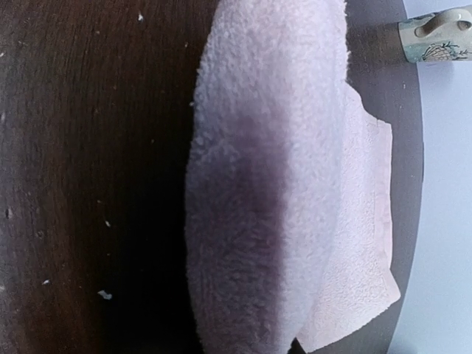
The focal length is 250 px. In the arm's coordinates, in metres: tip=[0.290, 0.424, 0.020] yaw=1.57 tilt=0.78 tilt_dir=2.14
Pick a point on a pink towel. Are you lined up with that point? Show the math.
Pink towel: pixel (271, 178)
Where the gripper would land if lowered vertically: (230, 301)
Gap right in the image ≈ -0.023 m (measured parallel to the ground, though from here the point appears right of the landing spot)
Gap up in the image ≈ 0.055 m
Image right, in the arm's axes = (cos(yaw), sin(yaw)) = (cos(1.57), sin(1.57)) = (0.001, 1.000)
Image up, in the arm's axes = (-sin(yaw), cos(yaw)) = (-1.000, 0.001)
Move = gap right × image right + gap up × image up = -0.023 × (0.001, 1.000) + 0.055 × (-1.000, 0.001) = (-0.055, -0.023) m
New position = tip + move = (0.290, 0.424) + (-0.055, -0.023) = (0.235, 0.401) m
Length of the move = √((-0.055)² + (-0.023)²) = 0.060 m
Lined up (within 0.02 m)? 0.060 ≥ 0.02, so no
